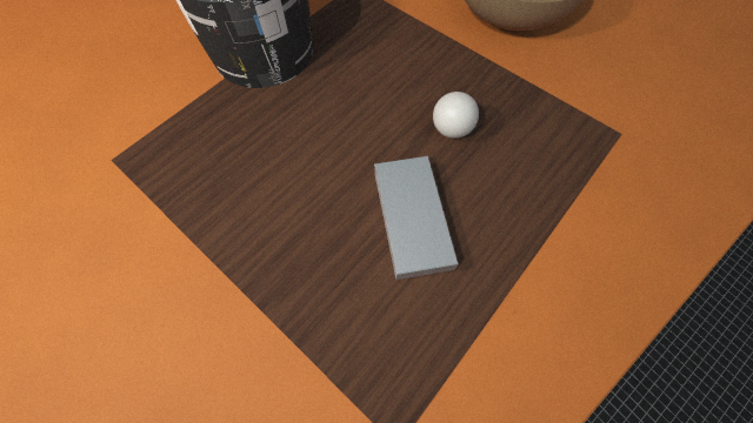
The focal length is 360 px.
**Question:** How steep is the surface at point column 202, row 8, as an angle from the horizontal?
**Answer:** About 90 degrees

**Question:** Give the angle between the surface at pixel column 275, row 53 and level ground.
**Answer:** About 87 degrees

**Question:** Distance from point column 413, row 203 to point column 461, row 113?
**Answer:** About 3.4 inches

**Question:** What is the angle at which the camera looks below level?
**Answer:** About 65 degrees

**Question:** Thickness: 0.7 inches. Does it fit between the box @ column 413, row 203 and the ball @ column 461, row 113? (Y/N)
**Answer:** Y

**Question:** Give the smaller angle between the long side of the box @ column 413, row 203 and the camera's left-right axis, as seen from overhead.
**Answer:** About 80 degrees

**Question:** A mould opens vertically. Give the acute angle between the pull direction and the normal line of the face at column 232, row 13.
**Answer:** About 90 degrees

